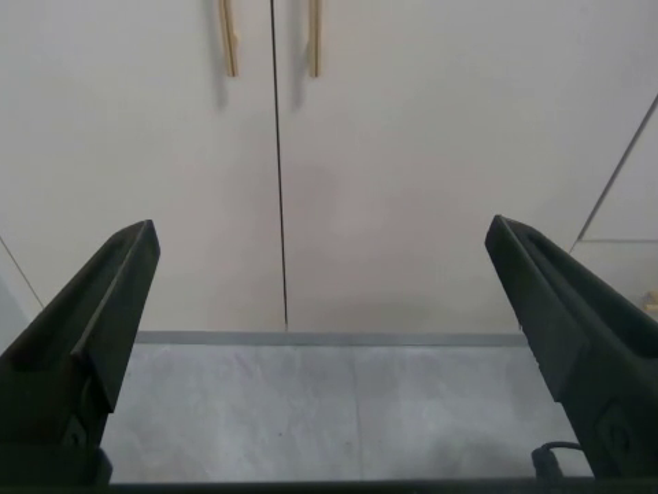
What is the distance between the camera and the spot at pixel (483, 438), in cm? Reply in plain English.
Its depth is about 75.7 centimeters.

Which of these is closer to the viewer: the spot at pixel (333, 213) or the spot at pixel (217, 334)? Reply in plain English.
That's the spot at pixel (333, 213).

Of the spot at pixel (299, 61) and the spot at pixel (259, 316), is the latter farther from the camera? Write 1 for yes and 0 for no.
1

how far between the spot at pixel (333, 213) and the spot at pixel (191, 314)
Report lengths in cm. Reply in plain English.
Roughly 31.4 centimeters.

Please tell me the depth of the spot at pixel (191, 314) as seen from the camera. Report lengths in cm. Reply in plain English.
Estimated at 72.6 centimeters.

